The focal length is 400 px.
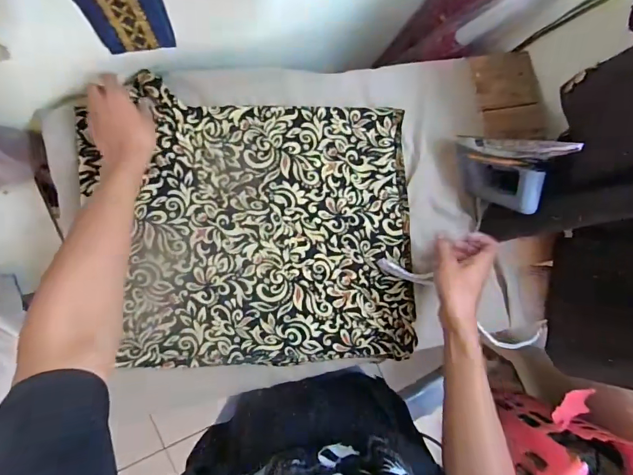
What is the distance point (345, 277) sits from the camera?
0.644 m

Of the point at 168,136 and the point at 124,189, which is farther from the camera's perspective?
the point at 168,136

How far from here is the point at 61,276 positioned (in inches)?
14.14

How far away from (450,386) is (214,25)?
64.2 centimetres

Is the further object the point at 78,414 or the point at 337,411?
the point at 337,411

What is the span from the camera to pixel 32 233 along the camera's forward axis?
72.5 cm

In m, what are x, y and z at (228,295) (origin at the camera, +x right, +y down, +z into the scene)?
(-0.135, 0.089, 0.621)

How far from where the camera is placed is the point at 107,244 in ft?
1.316

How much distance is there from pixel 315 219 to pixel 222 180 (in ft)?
0.520

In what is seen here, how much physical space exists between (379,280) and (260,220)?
0.212 metres

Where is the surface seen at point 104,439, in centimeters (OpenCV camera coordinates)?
(-16.3, 15.6, 31.1)

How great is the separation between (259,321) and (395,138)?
0.362 metres

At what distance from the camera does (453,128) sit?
67.9cm

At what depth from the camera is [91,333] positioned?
0.342m

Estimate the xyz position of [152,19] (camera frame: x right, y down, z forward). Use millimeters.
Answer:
(-115, -152, 282)

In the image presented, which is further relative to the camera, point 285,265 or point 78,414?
point 285,265

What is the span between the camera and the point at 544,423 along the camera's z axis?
81.5 cm

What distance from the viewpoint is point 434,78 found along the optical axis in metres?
0.685

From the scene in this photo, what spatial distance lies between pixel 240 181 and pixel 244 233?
81 mm

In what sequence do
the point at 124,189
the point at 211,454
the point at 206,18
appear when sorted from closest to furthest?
1. the point at 124,189
2. the point at 211,454
3. the point at 206,18

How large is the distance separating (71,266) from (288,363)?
0.348 meters

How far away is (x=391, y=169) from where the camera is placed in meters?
0.660

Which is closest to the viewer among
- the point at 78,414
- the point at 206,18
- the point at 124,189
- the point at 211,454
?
the point at 78,414
